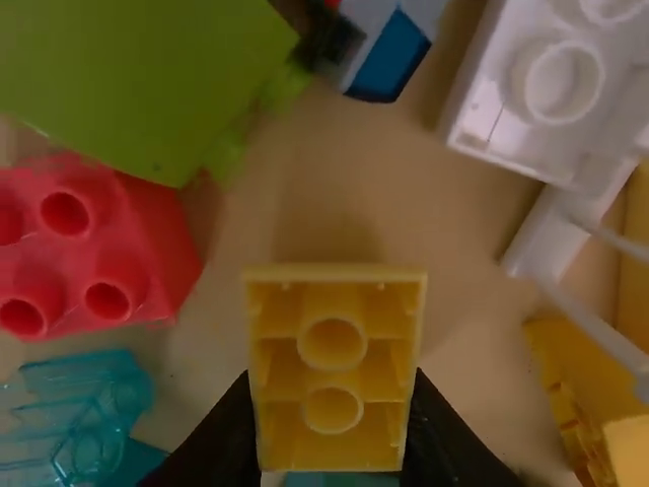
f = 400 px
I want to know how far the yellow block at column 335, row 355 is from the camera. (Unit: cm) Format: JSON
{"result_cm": 7.6}

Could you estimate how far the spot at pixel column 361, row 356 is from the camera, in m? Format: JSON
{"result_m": 0.075}

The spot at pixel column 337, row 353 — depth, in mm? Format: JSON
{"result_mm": 76}

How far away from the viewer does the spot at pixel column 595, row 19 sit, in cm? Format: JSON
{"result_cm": 6.4}

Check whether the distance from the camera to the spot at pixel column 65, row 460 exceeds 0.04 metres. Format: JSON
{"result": true}

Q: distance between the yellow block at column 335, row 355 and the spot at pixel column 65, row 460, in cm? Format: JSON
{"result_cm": 5.6}

